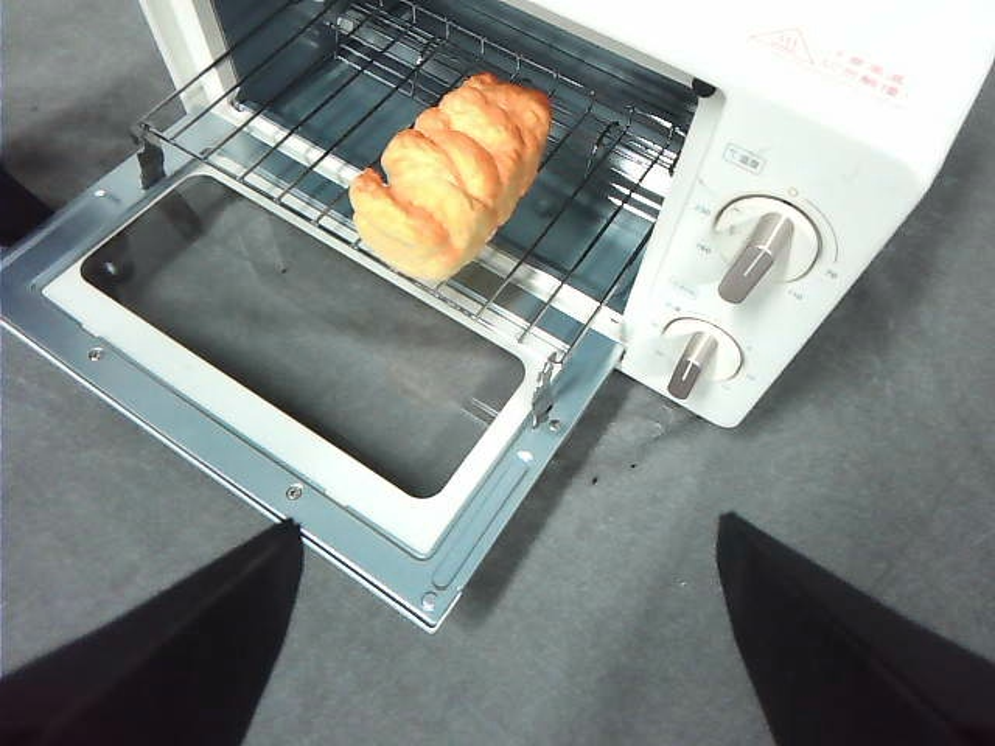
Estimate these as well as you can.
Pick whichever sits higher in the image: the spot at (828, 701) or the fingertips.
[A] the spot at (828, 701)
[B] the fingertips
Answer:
B
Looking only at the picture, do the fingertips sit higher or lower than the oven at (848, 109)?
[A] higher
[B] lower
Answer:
B
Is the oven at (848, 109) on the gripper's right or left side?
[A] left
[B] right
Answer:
B
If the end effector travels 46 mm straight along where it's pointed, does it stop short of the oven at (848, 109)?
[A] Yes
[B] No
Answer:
A
